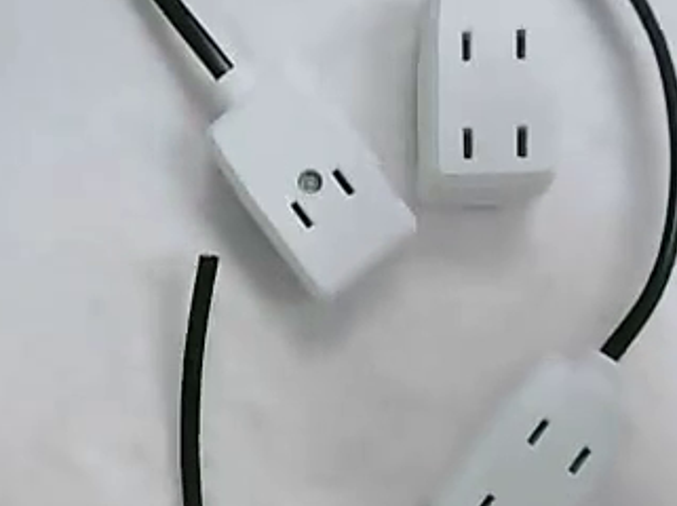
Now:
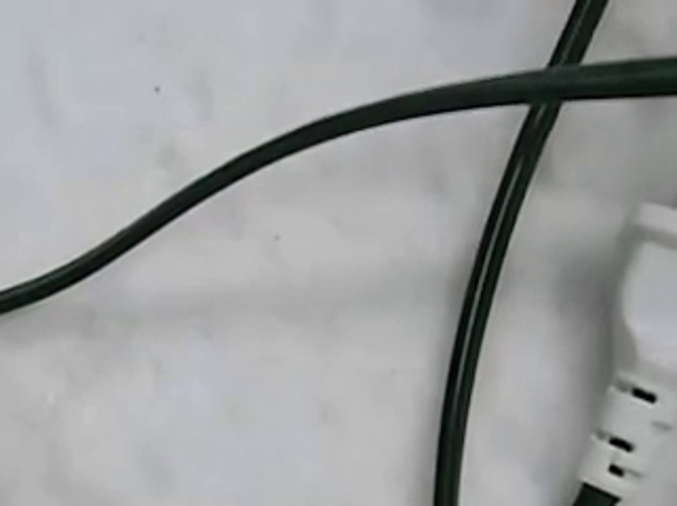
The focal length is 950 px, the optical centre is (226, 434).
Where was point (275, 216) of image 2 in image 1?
out of view
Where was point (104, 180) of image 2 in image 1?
out of view
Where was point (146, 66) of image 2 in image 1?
out of view
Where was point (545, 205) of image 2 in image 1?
out of view
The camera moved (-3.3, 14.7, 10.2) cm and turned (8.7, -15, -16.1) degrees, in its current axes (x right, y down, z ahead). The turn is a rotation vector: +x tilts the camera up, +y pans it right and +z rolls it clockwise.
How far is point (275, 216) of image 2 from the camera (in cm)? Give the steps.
Same point in image 1: out of view, so can't triangulate
Depth by eye ≈ 16.8 cm
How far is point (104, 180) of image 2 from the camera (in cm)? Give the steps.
Same point in image 1: out of view, so can't triangulate
Depth by eye ≈ 18.0 cm
